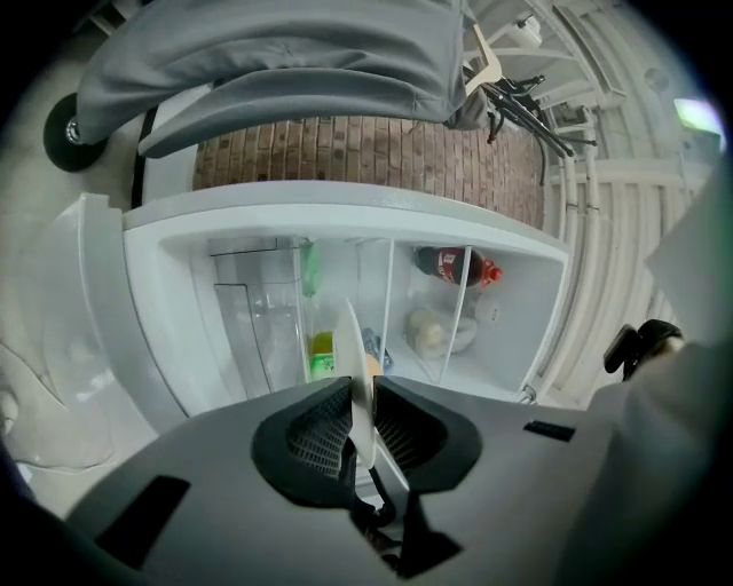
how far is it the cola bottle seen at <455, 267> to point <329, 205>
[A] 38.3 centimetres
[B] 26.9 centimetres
A

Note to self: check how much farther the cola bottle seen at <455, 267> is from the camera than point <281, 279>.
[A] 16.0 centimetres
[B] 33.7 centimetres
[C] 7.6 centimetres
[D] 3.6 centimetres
A

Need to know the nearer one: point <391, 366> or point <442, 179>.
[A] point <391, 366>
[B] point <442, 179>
A

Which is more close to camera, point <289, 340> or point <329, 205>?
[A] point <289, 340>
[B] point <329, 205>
B

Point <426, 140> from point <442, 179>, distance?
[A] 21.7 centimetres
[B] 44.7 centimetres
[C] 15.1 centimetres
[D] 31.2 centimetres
A

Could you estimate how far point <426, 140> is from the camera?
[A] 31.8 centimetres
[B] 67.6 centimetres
B

